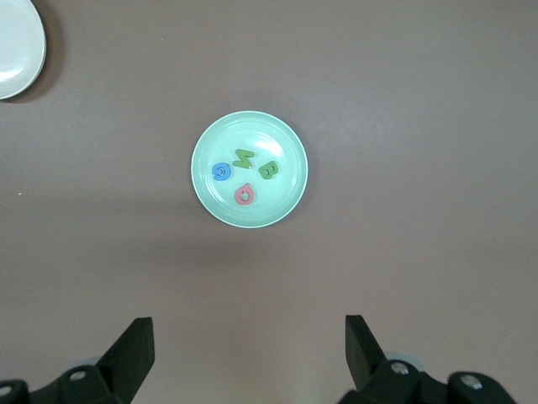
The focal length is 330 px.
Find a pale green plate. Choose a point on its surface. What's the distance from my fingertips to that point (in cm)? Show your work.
Where the fingertips would meet: pixel (249, 321), depth ≈ 16.4 cm
Pale green plate: pixel (249, 166), depth ≈ 57.2 cm
Forward = object depth - fingertip depth = 57.2 - 16.4 = 40.8 cm
Right of the fingertips ≈ -2.7 cm
Down from the fingertips ≈ -12.5 cm
Distance = sqrt(forward^2 + right^2 + down^2) = sqrt(40.8^2 + (-2.7)^2 + (-12.5)^2) = 42.8 cm
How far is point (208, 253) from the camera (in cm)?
60.0
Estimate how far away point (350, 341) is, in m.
0.14
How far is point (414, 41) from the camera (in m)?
0.54
